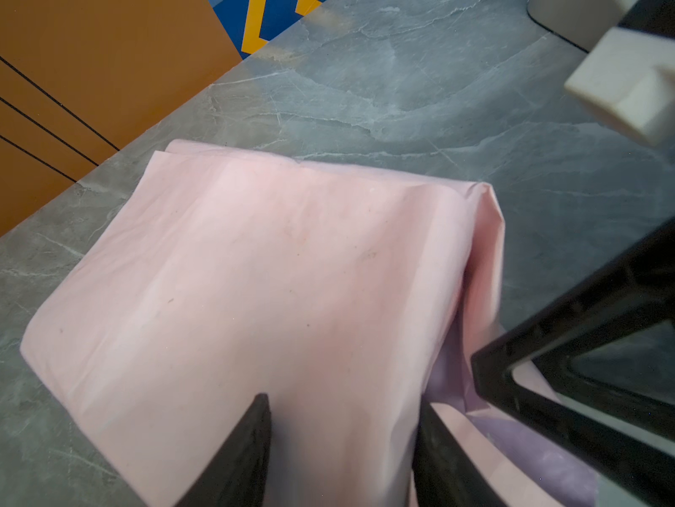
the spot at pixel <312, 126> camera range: 26.3 centimeters
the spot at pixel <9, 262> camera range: 34.6 centimeters
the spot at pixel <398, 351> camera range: 8.1 centimeters
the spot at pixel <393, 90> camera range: 24.8 centimeters
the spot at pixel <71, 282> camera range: 15.5 centimeters
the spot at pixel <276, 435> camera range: 9.0 centimeters
